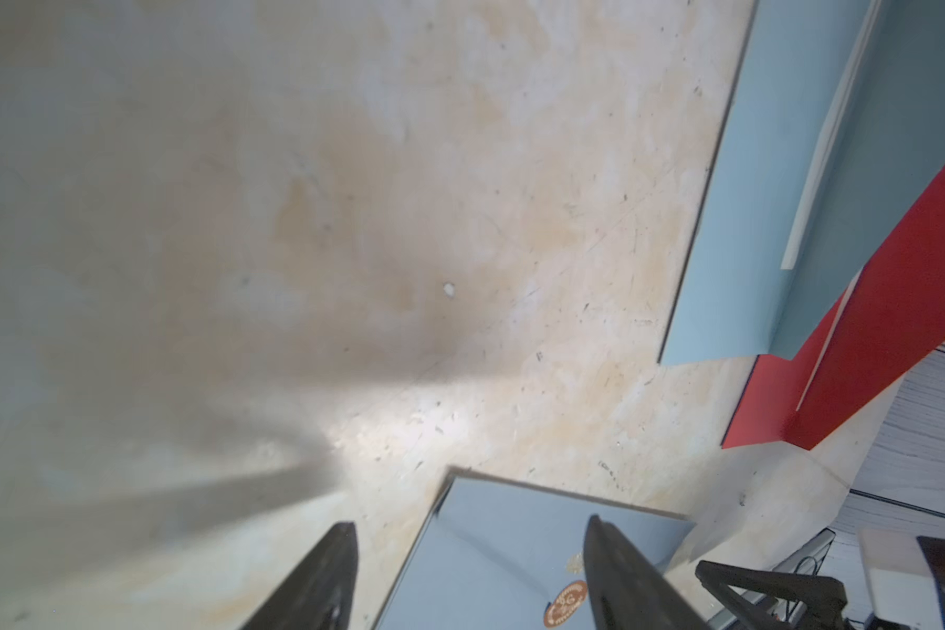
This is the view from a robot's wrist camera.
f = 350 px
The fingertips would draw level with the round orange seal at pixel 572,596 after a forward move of 2.0 in.
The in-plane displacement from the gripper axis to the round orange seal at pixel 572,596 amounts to 2.4 in right and 4.8 in down.
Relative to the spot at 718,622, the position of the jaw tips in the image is higher.
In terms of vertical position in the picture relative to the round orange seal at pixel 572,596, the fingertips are further up.
